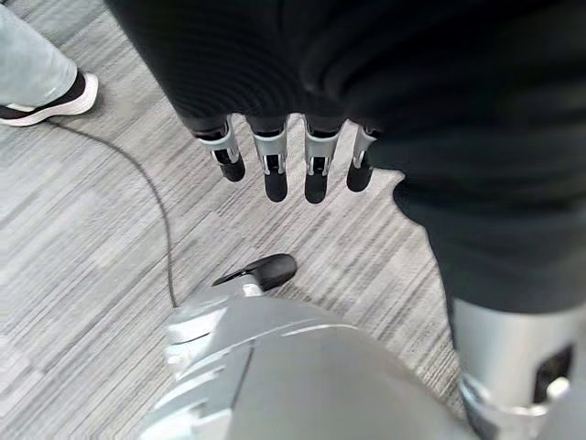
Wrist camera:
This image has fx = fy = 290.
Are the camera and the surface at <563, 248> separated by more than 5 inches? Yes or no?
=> No.
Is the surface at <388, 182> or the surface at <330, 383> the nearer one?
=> The surface at <330, 383>.
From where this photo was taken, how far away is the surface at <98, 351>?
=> 19.7 inches.
